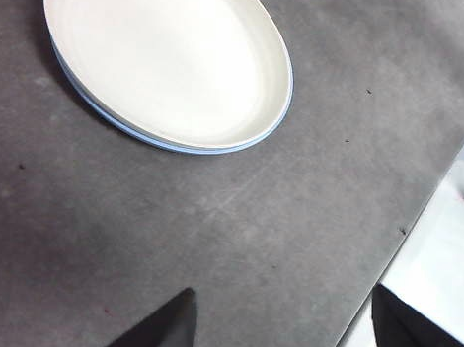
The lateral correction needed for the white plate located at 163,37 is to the left.
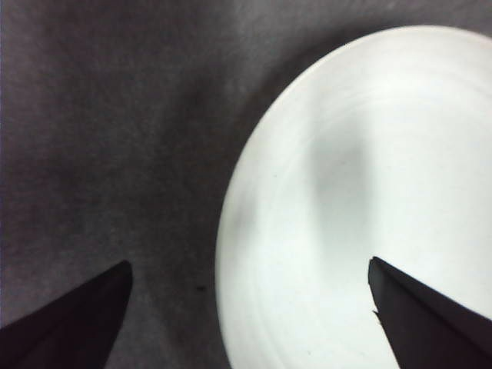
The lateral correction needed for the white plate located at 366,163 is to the right.
